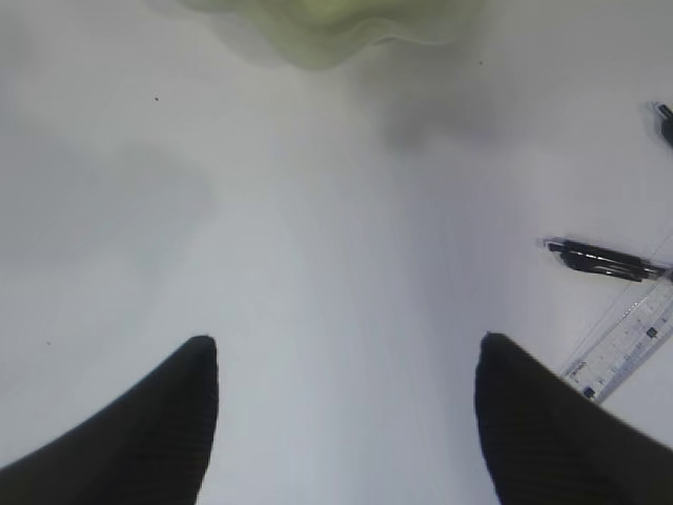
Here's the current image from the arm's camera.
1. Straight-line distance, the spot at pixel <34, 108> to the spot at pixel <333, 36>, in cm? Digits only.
18.3
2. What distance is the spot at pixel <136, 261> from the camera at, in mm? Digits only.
310
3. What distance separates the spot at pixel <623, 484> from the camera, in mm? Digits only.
65
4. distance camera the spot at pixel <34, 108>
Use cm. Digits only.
31.0
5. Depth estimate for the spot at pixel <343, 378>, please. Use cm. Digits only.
30.9
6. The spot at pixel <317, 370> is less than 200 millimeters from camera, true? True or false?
False
